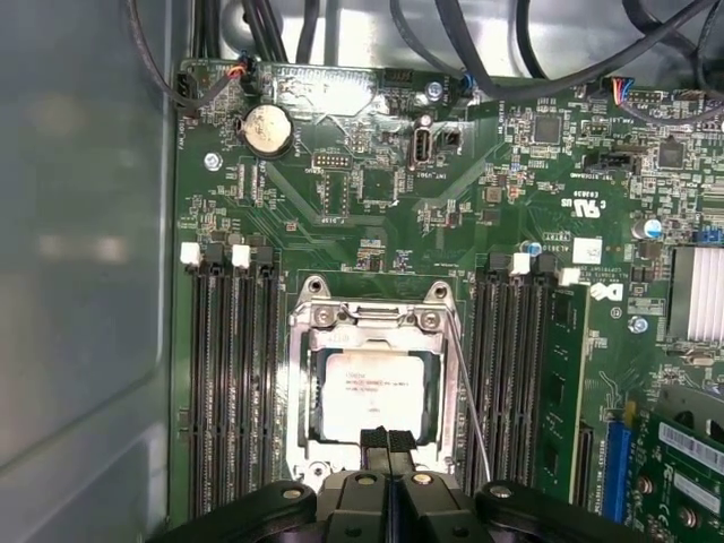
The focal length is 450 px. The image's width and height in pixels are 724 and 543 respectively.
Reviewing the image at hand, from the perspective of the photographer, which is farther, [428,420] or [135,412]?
[428,420]

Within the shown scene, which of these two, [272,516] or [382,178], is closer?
[272,516]

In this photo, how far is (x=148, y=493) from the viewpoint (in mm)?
196

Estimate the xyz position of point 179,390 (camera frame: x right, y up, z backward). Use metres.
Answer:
(-0.083, -0.052, -0.202)

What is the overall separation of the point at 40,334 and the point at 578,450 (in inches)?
8.34

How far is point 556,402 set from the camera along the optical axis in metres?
0.19

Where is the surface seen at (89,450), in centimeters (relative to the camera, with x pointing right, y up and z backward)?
(-8.9, -5.7, -14.5)

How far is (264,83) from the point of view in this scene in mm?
196

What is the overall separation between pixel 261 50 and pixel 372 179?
0.08 metres

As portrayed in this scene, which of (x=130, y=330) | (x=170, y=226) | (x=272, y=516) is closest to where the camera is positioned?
(x=272, y=516)

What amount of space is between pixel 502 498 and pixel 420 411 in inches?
3.79

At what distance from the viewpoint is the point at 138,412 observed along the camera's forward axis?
0.18m

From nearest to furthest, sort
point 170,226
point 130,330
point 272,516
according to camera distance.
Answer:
point 272,516 < point 130,330 < point 170,226

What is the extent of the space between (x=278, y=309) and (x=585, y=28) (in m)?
0.20

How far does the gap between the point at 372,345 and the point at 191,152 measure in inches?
4.59

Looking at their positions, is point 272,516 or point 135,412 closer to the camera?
point 272,516

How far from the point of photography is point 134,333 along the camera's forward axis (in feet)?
0.56

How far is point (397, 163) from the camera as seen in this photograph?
20.0 cm

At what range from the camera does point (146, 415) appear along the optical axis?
18.5 centimetres

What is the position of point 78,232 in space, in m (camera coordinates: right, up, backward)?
(-0.085, 0.013, -0.133)

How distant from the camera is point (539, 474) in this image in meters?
0.20

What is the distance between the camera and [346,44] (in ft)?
0.69

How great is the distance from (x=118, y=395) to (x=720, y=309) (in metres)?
0.25
